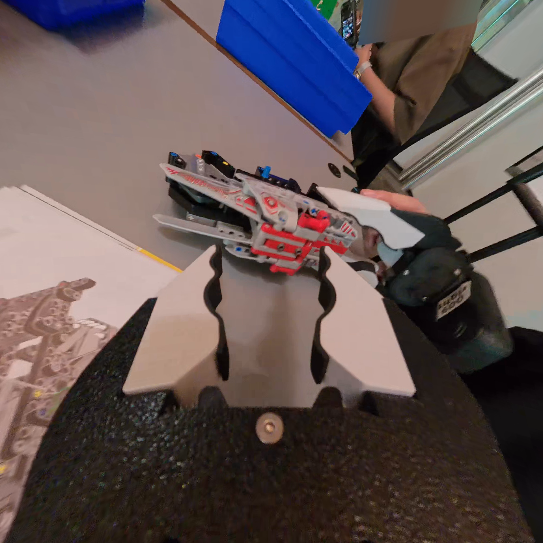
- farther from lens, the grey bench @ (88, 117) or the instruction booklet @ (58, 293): The grey bench.
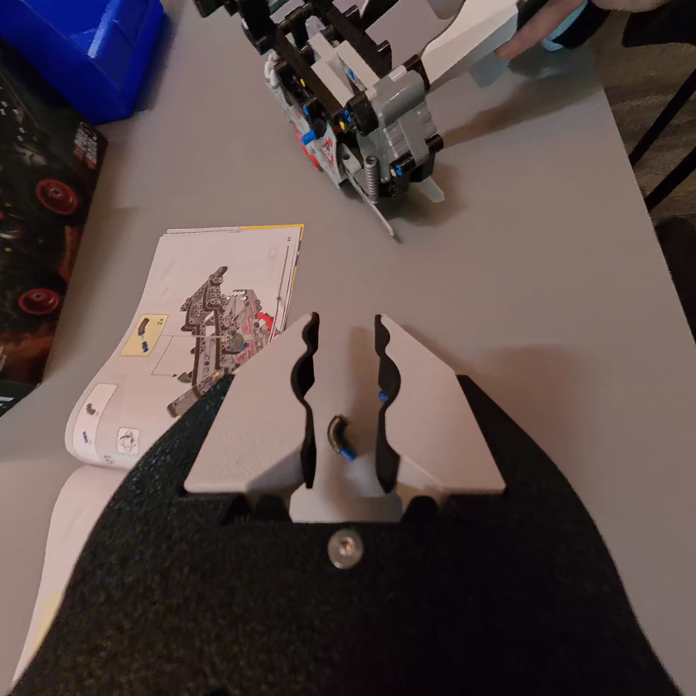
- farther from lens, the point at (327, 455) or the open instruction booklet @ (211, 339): The open instruction booklet @ (211, 339).
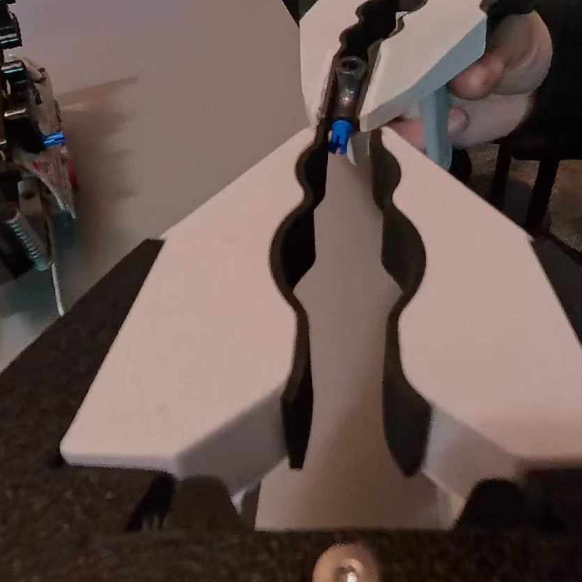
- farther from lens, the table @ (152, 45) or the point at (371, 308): The table @ (152, 45).
